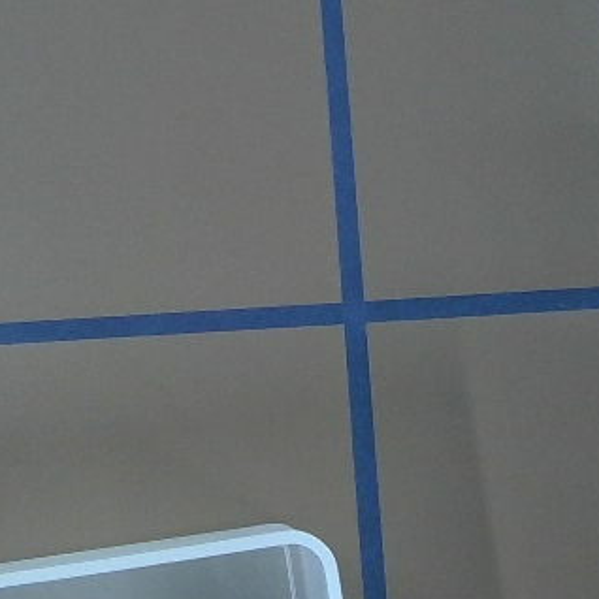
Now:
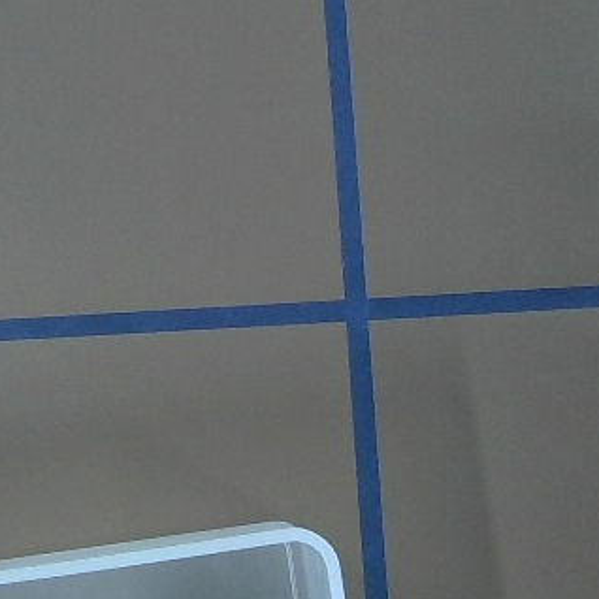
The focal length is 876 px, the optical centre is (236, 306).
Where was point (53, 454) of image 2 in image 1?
[52, 457]
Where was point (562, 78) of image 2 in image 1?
[559, 80]
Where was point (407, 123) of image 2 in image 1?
[405, 126]
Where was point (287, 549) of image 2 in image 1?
[285, 551]
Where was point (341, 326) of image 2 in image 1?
[340, 329]
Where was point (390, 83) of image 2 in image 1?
[388, 86]
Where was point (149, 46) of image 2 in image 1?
[147, 50]
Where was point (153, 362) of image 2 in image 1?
[152, 365]
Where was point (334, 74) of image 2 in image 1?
[331, 77]
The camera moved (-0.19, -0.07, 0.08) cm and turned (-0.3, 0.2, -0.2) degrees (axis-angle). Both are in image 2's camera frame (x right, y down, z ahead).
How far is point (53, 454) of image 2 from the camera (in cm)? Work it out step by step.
In image 1: (52, 457)
Lens distortion: small
With the camera's turn undone = (52, 457) rotated by (0.3, -0.2, 0.2) degrees = (48, 452)
Disparity in x = 48 − 53 = -5 px, too small to triangulate
Depth ≈ 39.1 cm
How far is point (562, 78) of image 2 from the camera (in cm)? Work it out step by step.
In image 1: (559, 80)
Lens distortion: small
With the camera's turn undone = (559, 80) rotated by (0.3, -0.2, 0.2) degrees = (557, 77)
Disparity in x = 557 − 562 = -5 px, too small to triangulate
Depth ≈ 40.1 cm
